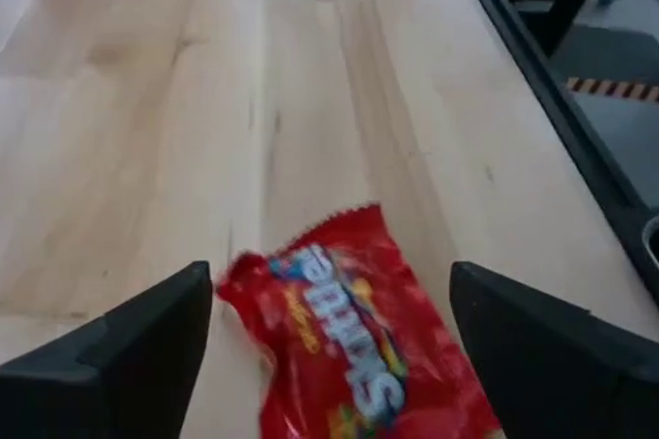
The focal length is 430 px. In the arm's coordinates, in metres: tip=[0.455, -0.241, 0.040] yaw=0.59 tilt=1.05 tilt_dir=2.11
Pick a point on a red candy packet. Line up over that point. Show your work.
Red candy packet: at (374, 378)
Where the gripper would land: (322, 314)
Gap right in the picture ≈ 0.015 m
Gap up in the picture ≈ -0.016 m
Picture right, in the arm's axes = (cos(yaw), sin(yaw)) = (cos(0.59), sin(0.59)) = (0.831, 0.556)
Picture up, in the arm's axes = (-sin(yaw), cos(yaw)) = (-0.556, 0.831)
Move = gap right × picture right + gap up × picture up = 0.015 × (0.831, 0.556) + (-0.016) × (-0.556, 0.831) = (0.021, -0.005) m
Goal = tip + move = (0.455, -0.241) + (0.021, -0.005) = (0.476, -0.246) m
Length of the move = √(0.021² + (-0.005)²) = 0.022 m
Lined up to begin with (within 0.02 m)? 0.022 ≥ 0.02, so no
